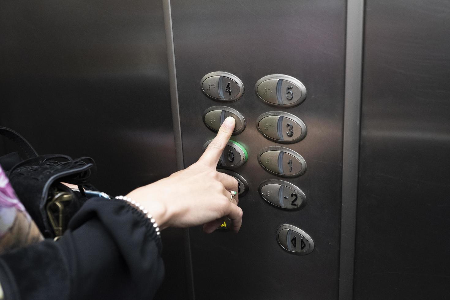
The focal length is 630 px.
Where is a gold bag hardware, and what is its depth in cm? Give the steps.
Pixel: (58, 211)
Opposite edges: (54, 239), (61, 191)
Size in the image = √((61 − 54)² + (239 − 191)²) = 49 px
Real size ≈ 5.5 cm
Depth = focal length × real size / size in the image = 630 × 5.5 / 49 = 70.7 cm
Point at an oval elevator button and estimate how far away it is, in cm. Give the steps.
Pixel: (281, 90)
Opposite edges: (254, 86), (306, 94)
Size in the image = √((306 − 254)² + (94 − 86)²) = 53 px
Real size ≈ 6.8 cm
Depth = focal length × real size / size in the image = 630 × 6.8 / 53 = 80.8 cm
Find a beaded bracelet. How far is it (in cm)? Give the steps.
Pixel: (141, 210)
Opposite edges: (117, 195), (160, 235)
Size in the image = √((160 − 117)² + (235 − 195)²) = 59 px
Real size ≈ 6.6 cm
Depth = focal length × real size / size in the image = 630 × 6.6 / 59 = 70.5 cm
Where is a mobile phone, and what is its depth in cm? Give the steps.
Pixel: (94, 193)
Opposite edges: (72, 189), (110, 197)
Size in the image = √((110 − 72)² + (197 − 189)²) = 39 px
Real size ≈ 5.1 cm
Depth = focal length × real size / size in the image = 630 × 5.1 / 39 = 82.4 cm
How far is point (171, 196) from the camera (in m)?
0.746
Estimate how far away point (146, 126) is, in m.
0.987
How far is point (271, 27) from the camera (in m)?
0.813
